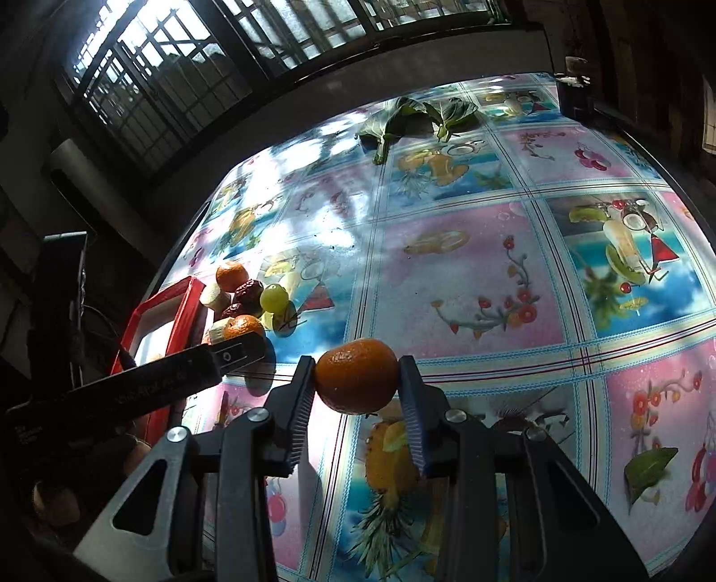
depth of the spot at 160,305
=> 35.2 cm
Estimate, in the real 3D scene, the distance from the spot at 160,305 to the spot at 444,101.
=> 55.1 cm
Tell me if the spot at 330,207 is nearer to the camera than 20 cm.
=> no
Distance of the spot at 298,334 from the lens?
=> 21.1 cm
Please estimate how far the spot at 316,186 lies from the spot at 321,74.
=> 104.1 cm
Which is nearest the camera out of the spot at 444,101 and the spot at 321,74?
=> the spot at 444,101
Which is nearer to us in this shot, the spot at 316,186 or the spot at 281,114?
=> the spot at 316,186
